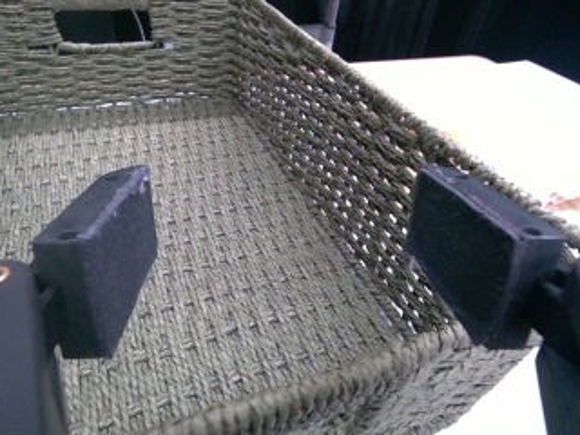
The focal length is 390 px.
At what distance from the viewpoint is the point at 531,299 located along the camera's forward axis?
78 millimetres

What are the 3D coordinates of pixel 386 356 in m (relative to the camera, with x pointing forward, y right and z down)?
(0.107, 0.026, 0.037)

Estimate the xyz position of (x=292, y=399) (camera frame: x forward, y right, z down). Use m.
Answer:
(0.094, 0.001, 0.043)

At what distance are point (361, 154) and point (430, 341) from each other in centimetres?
15.0

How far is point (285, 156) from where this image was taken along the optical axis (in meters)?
0.345

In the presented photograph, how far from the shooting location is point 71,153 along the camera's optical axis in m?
0.327

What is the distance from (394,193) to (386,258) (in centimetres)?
4.2

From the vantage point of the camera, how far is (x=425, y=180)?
10.2 centimetres

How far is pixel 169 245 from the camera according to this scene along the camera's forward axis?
0.873 feet

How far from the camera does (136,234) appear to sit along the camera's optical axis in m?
0.094

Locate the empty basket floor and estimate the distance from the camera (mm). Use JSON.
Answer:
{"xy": [241, 263], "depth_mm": 264}

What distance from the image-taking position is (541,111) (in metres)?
0.545

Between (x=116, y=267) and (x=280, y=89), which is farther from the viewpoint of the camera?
(x=280, y=89)

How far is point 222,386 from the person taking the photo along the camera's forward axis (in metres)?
0.199

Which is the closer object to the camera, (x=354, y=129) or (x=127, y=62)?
(x=354, y=129)

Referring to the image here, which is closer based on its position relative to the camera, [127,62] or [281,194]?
[281,194]

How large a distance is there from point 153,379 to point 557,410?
179mm

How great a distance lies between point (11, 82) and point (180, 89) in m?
0.155
